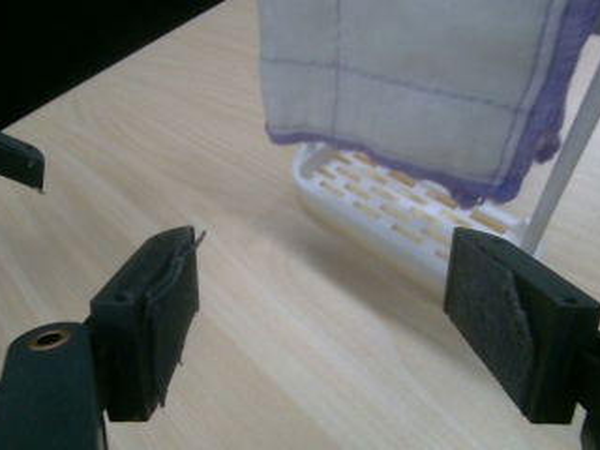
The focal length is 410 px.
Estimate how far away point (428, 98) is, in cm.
16.3
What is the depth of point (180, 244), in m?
0.089
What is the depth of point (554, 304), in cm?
6.6
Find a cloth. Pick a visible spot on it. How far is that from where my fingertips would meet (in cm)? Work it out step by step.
Where the fingertips would meet: at (316, 248), depth ≈ 11.2 cm
Cloth: at (419, 81), depth ≈ 16.2 cm
Forward = object depth - fingertip depth = 16.2 - 11.2 = 5.0 cm
Right of the fingertips ≈ 4.5 cm
Down from the fingertips ≈ -6.4 cm
Straight-line distance = √(forward² + right² + down²) = √(5.0² + 4.5² + (-6.4)²) = 9.3 cm
